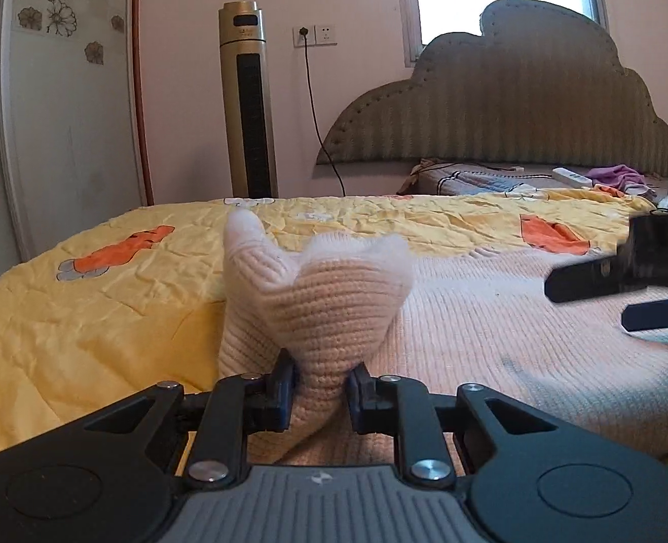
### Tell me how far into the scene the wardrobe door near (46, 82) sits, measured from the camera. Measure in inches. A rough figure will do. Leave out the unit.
29

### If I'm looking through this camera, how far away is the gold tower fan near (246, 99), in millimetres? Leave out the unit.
939

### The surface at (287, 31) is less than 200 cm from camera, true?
yes

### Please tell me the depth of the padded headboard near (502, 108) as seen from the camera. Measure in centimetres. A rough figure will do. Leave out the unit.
138

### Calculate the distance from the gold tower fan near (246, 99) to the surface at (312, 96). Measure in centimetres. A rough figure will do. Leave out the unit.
51

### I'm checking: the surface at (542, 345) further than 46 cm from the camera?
no

